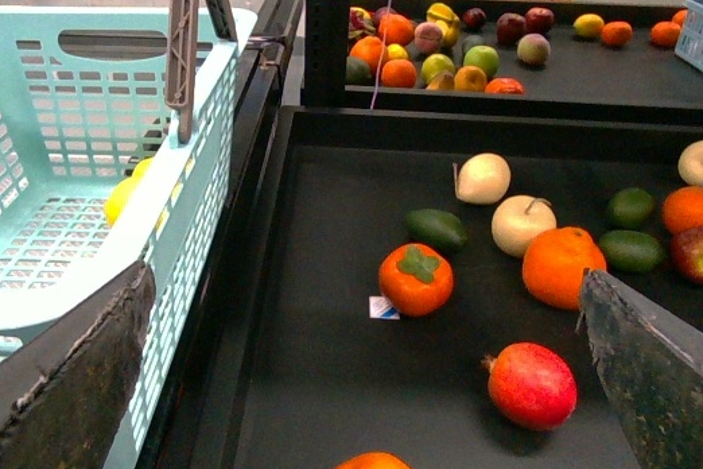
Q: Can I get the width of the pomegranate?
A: ~7.5 cm
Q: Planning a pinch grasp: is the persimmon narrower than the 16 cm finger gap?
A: yes
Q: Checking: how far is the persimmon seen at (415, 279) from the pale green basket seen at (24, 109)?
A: ~45.0 cm
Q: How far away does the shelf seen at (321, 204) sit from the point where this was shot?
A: ~83.2 cm
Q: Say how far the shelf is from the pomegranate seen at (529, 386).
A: ~41.8 cm
